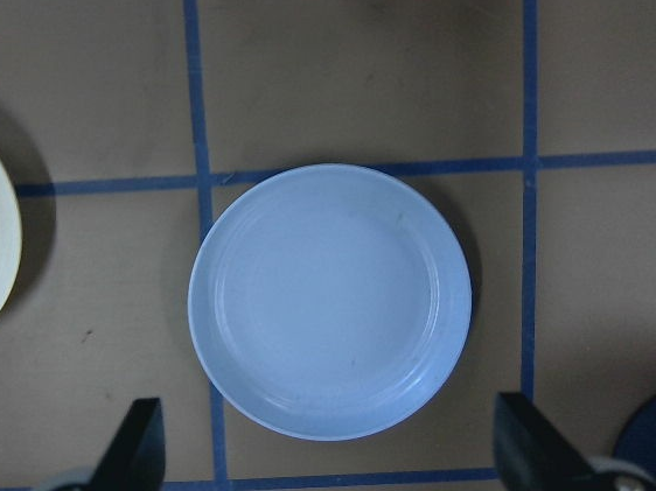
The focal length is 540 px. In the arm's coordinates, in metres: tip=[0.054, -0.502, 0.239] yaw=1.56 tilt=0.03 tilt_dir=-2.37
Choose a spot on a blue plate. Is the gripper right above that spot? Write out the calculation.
Blue plate: pixel (330, 293)
Spot straight below the gripper: (309, 266)
Gap right in the image ≈ 0.016 m
Gap up in the image ≈ -0.021 m
Image right, in the arm's axes = (cos(yaw), sin(yaw)) = (cos(1.56), sin(1.56)) = (0.011, 1.000)
Image up, in the arm's axes = (-sin(yaw), cos(yaw)) = (-1.000, 0.011)
Move = gap right × image right + gap up × image up = 0.016 × (0.011, 1.000) + (-0.021) × (-1.000, 0.011) = (0.021, 0.016) m
New position = tip + move = (0.054, -0.502) + (0.021, 0.016) = (0.075, -0.486) m
Distance to move = √(0.021² + 0.016²) = 0.026 m
Lined up (within 0.02 m)? 0.026 ≥ 0.02, so no
